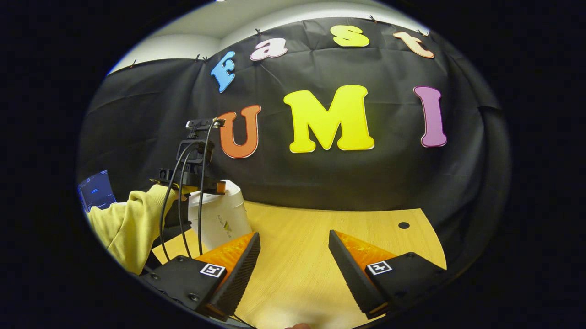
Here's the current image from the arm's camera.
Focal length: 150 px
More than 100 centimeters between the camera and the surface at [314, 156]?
No.

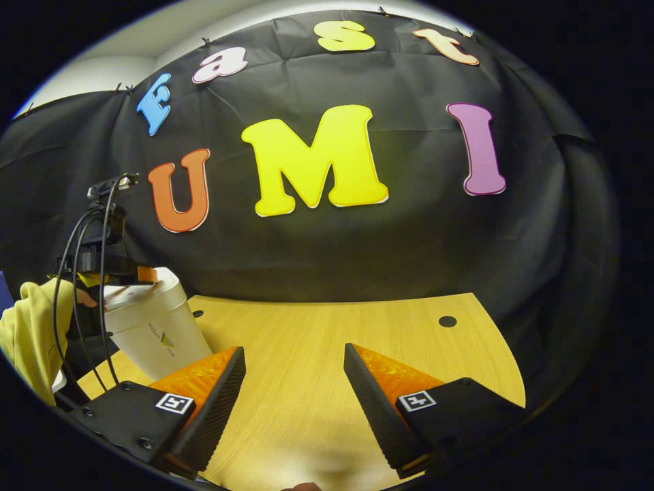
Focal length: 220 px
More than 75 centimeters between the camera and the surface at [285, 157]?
No.

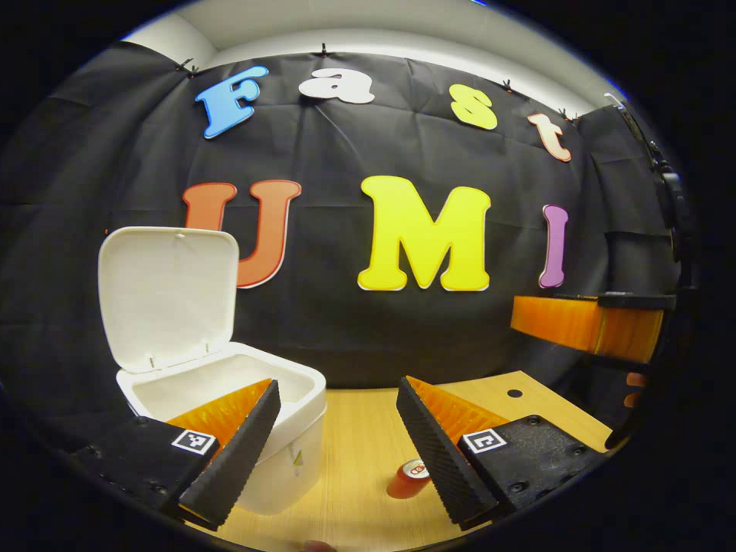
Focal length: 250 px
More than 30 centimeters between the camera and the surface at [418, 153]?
Yes.

